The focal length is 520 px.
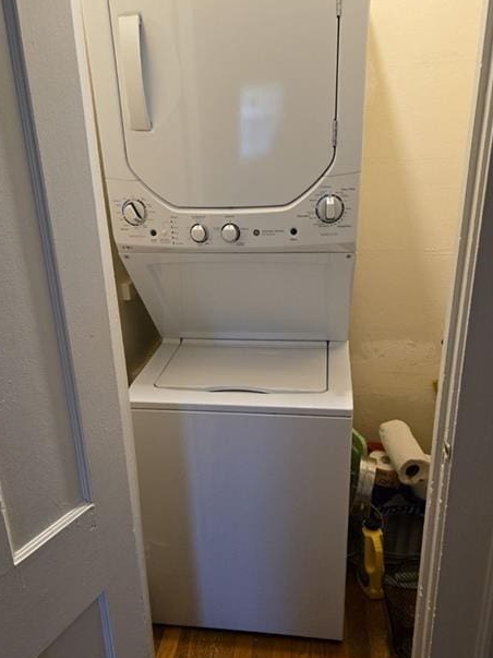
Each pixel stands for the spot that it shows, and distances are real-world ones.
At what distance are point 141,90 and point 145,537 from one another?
123 cm

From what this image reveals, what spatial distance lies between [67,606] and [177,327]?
97 cm

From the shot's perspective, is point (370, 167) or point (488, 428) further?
point (370, 167)

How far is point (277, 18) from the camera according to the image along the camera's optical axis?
123cm

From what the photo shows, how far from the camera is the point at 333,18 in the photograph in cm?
122

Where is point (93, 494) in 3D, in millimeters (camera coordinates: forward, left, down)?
(917, 273, 296)

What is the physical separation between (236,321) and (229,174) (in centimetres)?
47

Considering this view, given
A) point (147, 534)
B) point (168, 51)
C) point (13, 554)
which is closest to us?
point (13, 554)

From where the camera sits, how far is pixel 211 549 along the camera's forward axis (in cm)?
150

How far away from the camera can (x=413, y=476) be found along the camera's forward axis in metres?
1.65

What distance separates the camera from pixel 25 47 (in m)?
0.71

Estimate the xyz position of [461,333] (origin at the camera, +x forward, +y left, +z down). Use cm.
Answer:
(87, -36, 1)

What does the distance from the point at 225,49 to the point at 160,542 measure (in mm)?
1337

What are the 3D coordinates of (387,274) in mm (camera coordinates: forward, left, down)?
(1864, -501, -191)

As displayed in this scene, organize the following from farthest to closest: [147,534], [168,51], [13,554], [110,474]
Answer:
[147,534] > [168,51] > [110,474] > [13,554]

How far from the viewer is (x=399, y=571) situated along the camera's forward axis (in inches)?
63.2

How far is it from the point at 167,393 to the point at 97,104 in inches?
30.1

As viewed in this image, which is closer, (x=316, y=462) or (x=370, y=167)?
(x=316, y=462)

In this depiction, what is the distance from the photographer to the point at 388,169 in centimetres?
174

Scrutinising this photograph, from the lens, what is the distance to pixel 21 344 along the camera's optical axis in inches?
29.7

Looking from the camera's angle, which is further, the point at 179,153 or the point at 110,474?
the point at 179,153

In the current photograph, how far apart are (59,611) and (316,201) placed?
1.08 metres

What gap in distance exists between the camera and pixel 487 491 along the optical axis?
0.93 meters
